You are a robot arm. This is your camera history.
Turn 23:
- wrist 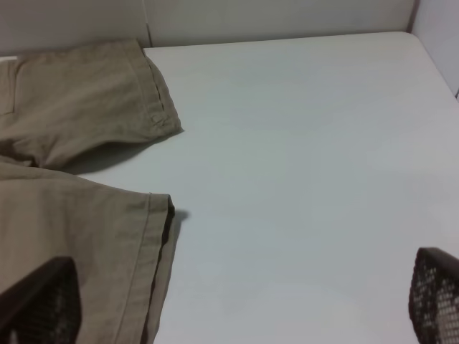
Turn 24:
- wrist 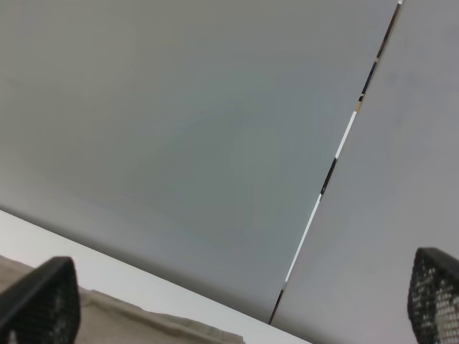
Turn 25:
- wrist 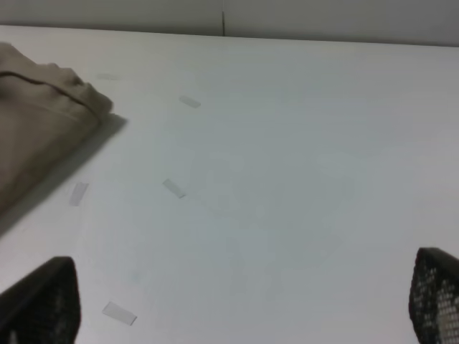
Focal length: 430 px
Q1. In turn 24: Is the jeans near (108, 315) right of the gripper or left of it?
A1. left

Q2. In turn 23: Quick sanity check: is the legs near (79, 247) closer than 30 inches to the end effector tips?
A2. yes

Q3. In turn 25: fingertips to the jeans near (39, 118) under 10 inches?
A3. no

